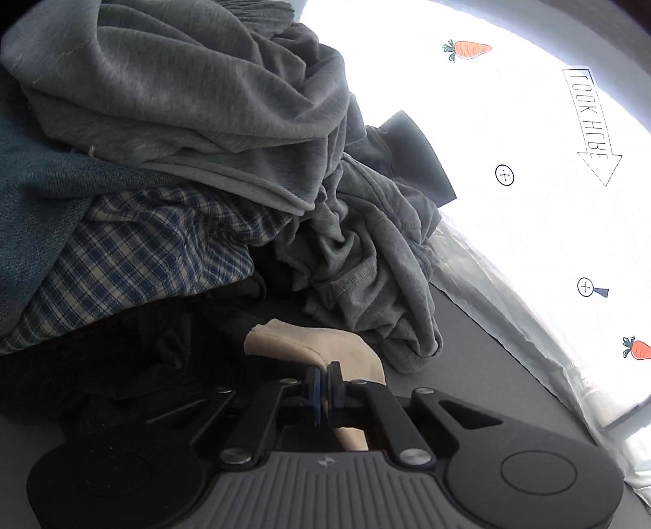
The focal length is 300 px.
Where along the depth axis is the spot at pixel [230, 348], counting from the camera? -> That's 0.192 m.
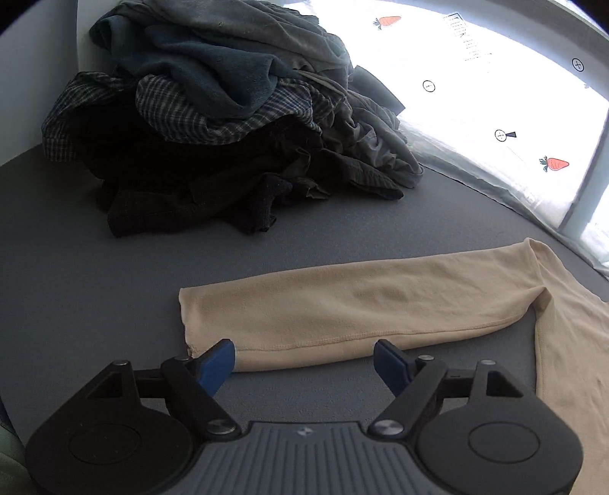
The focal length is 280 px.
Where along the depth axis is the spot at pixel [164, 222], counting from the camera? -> That's 0.276 m.
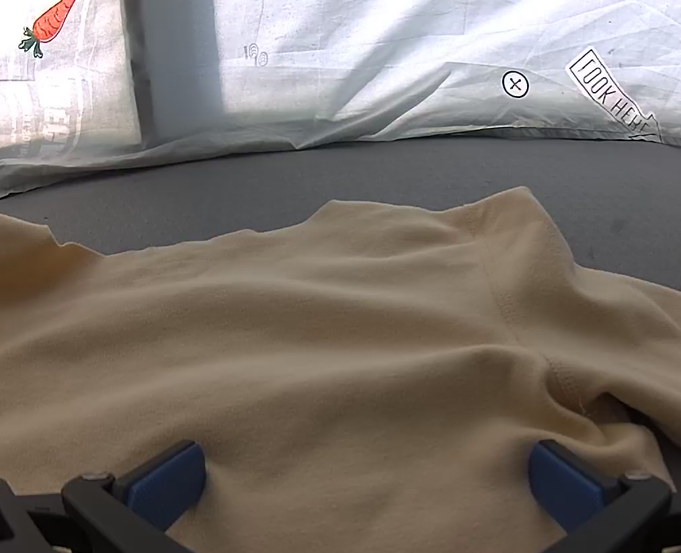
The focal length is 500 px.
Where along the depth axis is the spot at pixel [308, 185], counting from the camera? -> That's 0.344 m.
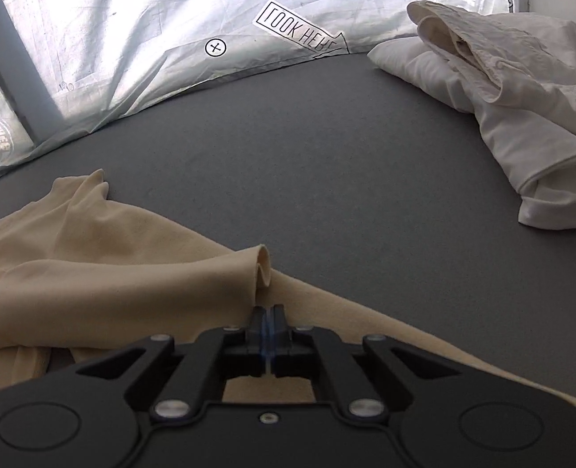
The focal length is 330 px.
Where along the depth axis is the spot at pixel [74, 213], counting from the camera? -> That's 0.238 m.
